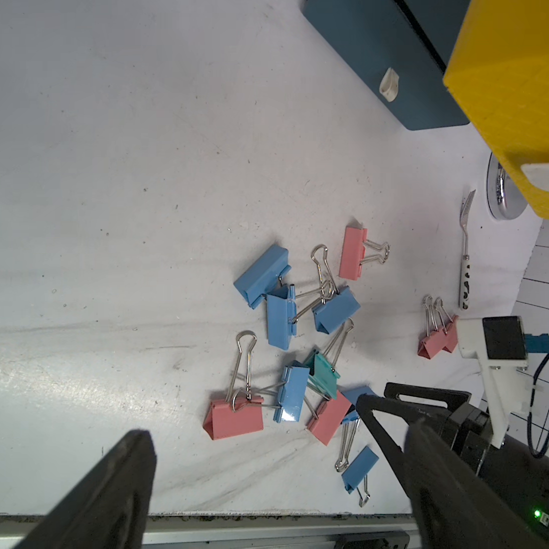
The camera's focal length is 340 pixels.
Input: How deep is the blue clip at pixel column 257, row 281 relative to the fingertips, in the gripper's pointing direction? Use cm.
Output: Approx. 18 centimeters
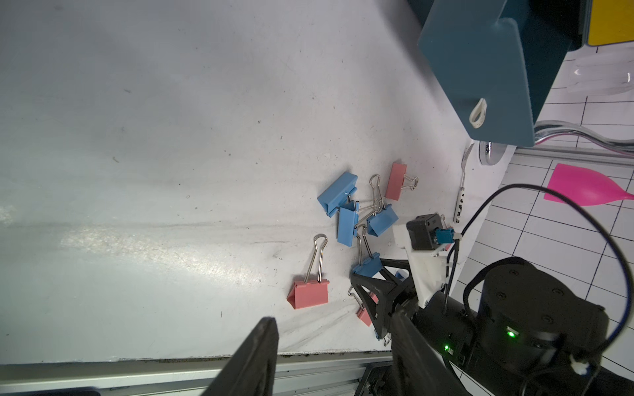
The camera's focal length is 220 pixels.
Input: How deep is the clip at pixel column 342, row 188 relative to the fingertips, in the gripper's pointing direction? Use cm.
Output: Approx. 17 centimeters
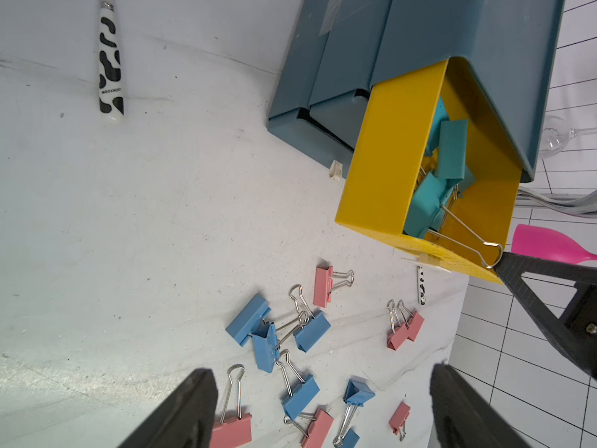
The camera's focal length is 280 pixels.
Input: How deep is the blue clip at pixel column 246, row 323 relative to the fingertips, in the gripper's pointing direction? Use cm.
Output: Approx. 17 centimeters
